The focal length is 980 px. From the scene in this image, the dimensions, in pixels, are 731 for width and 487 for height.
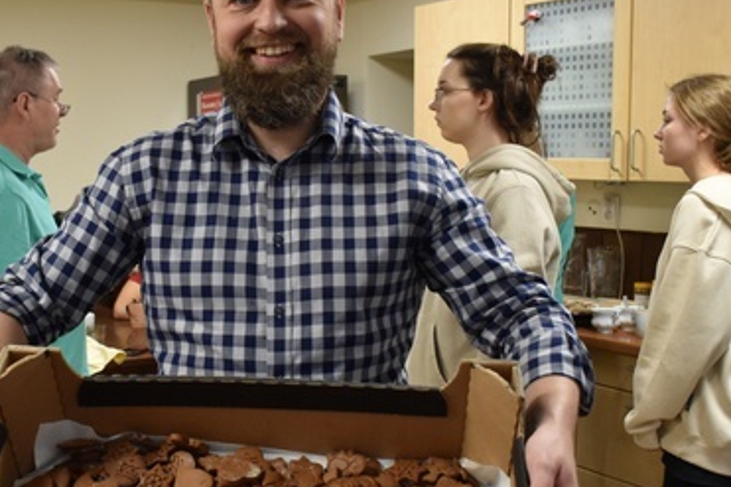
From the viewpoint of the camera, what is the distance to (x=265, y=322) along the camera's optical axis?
1.28 meters

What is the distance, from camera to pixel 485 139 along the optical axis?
8.73ft

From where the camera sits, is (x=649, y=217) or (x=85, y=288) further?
(x=649, y=217)

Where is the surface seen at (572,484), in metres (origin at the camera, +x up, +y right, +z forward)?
(-0.23, 0.20, 0.93)

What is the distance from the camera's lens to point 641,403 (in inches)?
103

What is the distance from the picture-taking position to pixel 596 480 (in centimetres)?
341

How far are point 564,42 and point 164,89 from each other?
2.87 metres

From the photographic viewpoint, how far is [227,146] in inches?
52.2

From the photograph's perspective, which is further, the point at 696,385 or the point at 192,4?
the point at 192,4

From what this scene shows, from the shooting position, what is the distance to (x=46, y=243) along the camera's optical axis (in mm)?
1280

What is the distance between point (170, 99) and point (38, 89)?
3108 mm

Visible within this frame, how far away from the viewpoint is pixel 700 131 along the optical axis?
2708mm

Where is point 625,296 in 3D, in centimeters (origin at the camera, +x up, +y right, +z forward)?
(-22, 105, 408)

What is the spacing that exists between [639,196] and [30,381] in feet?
11.1

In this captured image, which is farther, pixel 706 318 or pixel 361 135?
pixel 706 318

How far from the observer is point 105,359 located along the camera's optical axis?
320 cm

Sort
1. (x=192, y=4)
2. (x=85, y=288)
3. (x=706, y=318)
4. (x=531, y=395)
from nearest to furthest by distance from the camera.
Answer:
(x=531, y=395) → (x=85, y=288) → (x=706, y=318) → (x=192, y=4)

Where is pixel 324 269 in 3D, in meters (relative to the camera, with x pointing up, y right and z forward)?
(-0.03, -0.05, 1.28)

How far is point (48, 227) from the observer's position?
2.87 meters

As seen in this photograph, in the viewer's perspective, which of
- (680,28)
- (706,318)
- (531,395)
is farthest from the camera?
(680,28)

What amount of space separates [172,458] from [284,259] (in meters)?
0.37

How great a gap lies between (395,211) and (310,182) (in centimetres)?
12

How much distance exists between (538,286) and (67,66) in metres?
4.92
